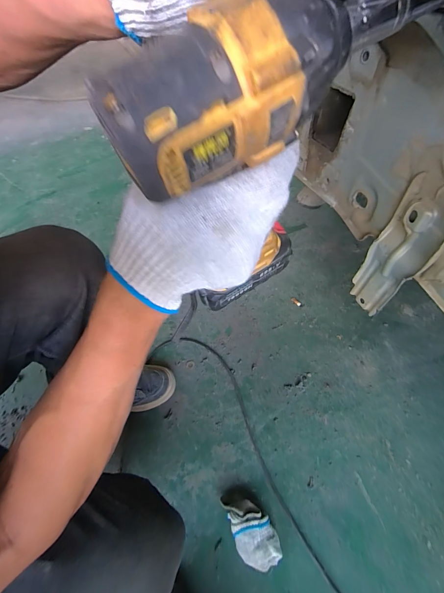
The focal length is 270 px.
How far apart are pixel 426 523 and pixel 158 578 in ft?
1.607

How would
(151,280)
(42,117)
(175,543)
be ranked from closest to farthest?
1. (151,280)
2. (175,543)
3. (42,117)

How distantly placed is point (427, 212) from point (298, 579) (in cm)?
60.3

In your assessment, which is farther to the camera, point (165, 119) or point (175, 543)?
point (175, 543)

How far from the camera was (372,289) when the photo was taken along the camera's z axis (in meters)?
0.387

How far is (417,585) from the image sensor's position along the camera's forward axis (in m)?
0.451

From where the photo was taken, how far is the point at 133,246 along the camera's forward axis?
178 millimetres

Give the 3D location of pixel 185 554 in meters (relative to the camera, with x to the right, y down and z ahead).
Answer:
(-0.066, 0.460, 0.490)

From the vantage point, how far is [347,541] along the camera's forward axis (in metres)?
0.489

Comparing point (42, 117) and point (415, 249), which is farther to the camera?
point (42, 117)

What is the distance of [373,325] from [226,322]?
0.404 meters

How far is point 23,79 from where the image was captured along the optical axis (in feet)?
0.783

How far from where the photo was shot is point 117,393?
0.692ft

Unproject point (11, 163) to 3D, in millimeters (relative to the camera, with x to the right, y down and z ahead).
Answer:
(-1015, -642, 1324)

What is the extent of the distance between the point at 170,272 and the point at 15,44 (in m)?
0.211

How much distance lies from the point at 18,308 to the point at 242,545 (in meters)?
0.514

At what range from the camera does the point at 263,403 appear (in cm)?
65.0

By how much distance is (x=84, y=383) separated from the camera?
20.0cm

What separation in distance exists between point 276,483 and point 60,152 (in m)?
1.635

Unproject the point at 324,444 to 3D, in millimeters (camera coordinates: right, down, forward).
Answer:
(220, 317, 589)

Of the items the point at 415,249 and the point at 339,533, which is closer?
the point at 415,249

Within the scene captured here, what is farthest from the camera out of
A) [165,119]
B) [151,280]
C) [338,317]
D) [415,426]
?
[338,317]

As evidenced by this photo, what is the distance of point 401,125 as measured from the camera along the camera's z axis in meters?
0.295
